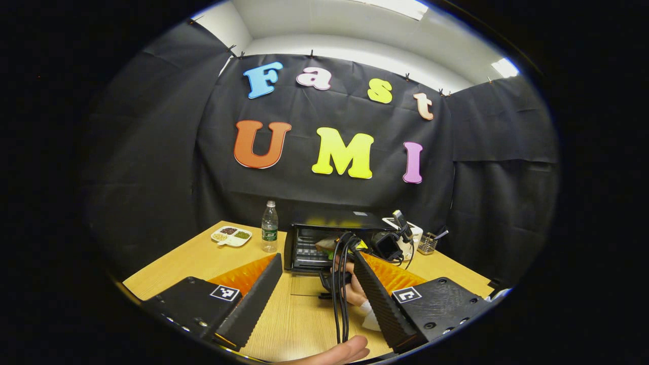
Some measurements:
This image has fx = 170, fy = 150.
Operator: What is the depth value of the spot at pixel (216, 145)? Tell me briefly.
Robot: Roughly 0.72 m.
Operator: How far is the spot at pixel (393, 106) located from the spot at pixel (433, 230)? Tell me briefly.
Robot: That's roughly 0.97 m.
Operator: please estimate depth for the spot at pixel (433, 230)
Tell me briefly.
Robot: 0.85 m, roughly.
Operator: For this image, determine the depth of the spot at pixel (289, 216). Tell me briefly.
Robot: It's about 0.78 m away.
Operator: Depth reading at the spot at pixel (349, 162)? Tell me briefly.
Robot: The depth is 0.82 m.
